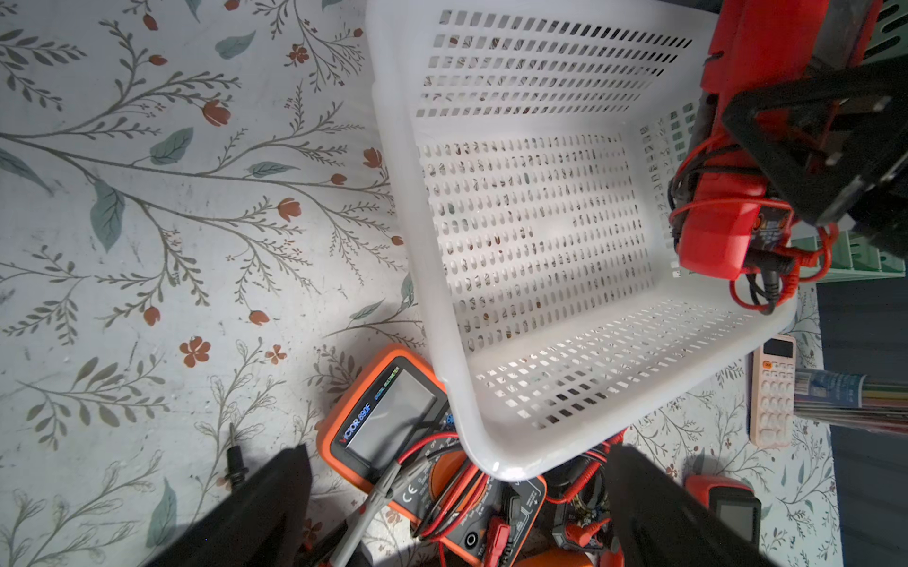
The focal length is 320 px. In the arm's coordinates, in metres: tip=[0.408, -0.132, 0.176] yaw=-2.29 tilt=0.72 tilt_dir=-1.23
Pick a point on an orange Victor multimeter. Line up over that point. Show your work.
Orange Victor multimeter: at (392, 408)
Spot straight below the gripper: (381, 395)
Error right in the picture: about 0.008 m
Error up in the picture: about -0.008 m
Picture right, in the arm's axes = (cos(yaw), sin(yaw)) = (cos(-2.29), sin(-2.29)) = (-0.659, -0.752)
Picture up, in the arm's axes = (-sin(yaw), cos(yaw)) = (0.752, -0.659)
Move = error right * picture right + error up * picture up = 0.008 * (-0.659, -0.752) + (-0.008) * (0.752, -0.659) = (-0.011, -0.001) m
Goal = tip + move = (0.408, -0.132) + (-0.011, -0.001) = (0.397, -0.133) m
Distance to move = sqrt((-0.011)^2 + (-0.001)^2) = 0.011 m
Already lined up (within 0.02 m)? 0.011 < 0.02, so yes
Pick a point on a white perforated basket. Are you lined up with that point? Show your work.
White perforated basket: at (537, 101)
Spot straight below the gripper: (381, 395)
Error right in the picture: about 0.129 m
Error up in the picture: about 0.225 m
Picture right, in the arm's axes = (cos(yaw), sin(yaw)) = (cos(-2.29), sin(-2.29)) = (-0.659, -0.752)
Picture up, in the arm's axes = (-sin(yaw), cos(yaw)) = (0.752, -0.659)
Move = error right * picture right + error up * picture up = 0.129 * (-0.659, -0.752) + 0.225 * (0.752, -0.659) = (0.084, -0.245) m
Goal = tip + move = (0.408, -0.132) + (0.084, -0.245) = (0.492, -0.377) m
Distance to move = sqrt(0.084^2 + (-0.245)^2) = 0.259 m
Lined up (within 0.02 m)? 0.259 >= 0.02, so no
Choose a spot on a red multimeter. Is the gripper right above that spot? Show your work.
Red multimeter: at (720, 493)
Spot straight below the gripper: (381, 395)
Error right in the picture: about 0.365 m
Error up in the picture: about -0.123 m
Picture right, in the arm's axes = (cos(yaw), sin(yaw)) = (cos(-2.29), sin(-2.29)) = (-0.659, -0.752)
Picture up, in the arm's axes = (-sin(yaw), cos(yaw)) = (0.752, -0.659)
Move = error right * picture right + error up * picture up = 0.365 * (-0.659, -0.752) + (-0.123) * (0.752, -0.659) = (-0.333, -0.193) m
Goal = tip + move = (0.408, -0.132) + (-0.333, -0.193) = (0.075, -0.325) m
Distance to move = sqrt((-0.333)^2 + (-0.193)^2) = 0.385 m
Lined up (within 0.02 m)? 0.385 >= 0.02, so no
